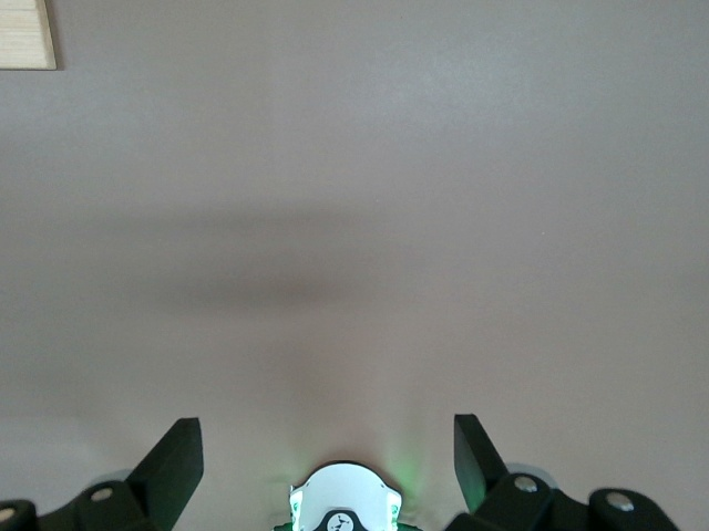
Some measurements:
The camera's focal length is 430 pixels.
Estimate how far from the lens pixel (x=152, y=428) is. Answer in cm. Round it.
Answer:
Somewhere near 71 centimeters.
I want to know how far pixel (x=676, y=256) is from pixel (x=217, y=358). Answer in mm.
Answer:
Roughly 687 millimeters.
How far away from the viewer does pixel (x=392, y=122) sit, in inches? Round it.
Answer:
Roughly 22 inches from the viewpoint.
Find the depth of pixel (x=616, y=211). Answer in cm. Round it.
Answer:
The depth is 58 centimeters.
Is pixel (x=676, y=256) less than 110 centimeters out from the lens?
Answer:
Yes
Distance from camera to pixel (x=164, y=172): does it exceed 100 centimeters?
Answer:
No
